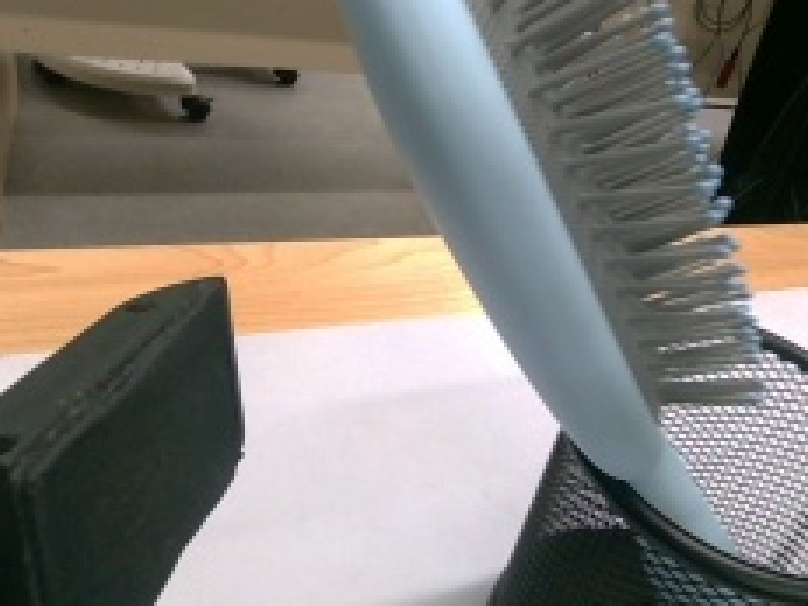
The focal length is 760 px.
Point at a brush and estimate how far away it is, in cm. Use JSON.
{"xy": [512, 36], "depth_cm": 9.7}
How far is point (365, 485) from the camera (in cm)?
25.9
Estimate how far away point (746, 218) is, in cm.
149.0
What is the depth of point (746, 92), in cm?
138.6
